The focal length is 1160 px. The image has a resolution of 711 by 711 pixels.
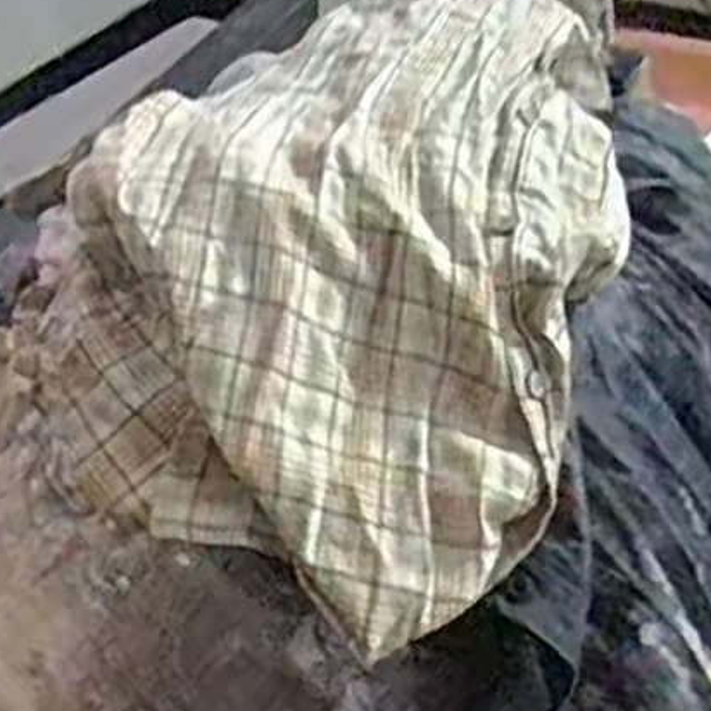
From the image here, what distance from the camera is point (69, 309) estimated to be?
1.844 ft

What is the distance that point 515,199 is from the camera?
57.7 cm

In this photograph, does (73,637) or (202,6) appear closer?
(73,637)

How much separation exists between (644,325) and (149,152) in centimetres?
27.5

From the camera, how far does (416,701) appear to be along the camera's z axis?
55.1 cm

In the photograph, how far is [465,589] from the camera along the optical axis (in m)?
0.52

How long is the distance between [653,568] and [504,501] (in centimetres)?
11.5

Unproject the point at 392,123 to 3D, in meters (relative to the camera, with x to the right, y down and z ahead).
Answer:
(0.019, -0.117, 0.587)

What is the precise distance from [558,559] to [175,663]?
0.19m

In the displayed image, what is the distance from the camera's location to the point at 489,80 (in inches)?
24.11

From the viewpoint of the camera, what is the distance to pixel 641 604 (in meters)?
0.57

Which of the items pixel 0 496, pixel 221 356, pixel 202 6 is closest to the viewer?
pixel 221 356

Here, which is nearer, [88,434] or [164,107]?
[88,434]

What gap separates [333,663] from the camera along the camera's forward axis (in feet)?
1.80

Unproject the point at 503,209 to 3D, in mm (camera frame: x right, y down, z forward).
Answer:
(73, -72, 571)

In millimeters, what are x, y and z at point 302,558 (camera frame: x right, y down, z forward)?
(-23, 90, 509)

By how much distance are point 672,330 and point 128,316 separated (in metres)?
0.29

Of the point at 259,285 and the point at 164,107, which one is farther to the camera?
the point at 164,107

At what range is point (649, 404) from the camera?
0.61 meters

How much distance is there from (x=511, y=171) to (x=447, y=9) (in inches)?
5.80

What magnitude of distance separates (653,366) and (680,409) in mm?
29

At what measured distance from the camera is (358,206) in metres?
0.54

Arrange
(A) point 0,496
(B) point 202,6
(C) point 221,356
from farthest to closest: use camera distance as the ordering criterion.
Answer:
(B) point 202,6 > (A) point 0,496 > (C) point 221,356
